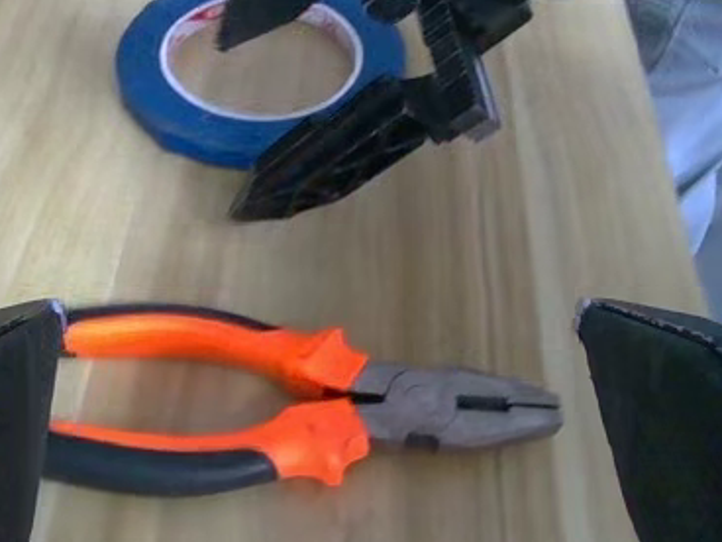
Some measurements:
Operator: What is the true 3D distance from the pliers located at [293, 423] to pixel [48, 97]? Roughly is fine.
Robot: ~18 centimetres
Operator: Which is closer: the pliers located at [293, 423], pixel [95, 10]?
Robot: Should be the pliers located at [293, 423].
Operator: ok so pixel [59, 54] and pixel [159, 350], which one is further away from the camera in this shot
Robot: It would be pixel [59, 54].
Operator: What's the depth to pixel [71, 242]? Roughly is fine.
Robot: 25 centimetres.
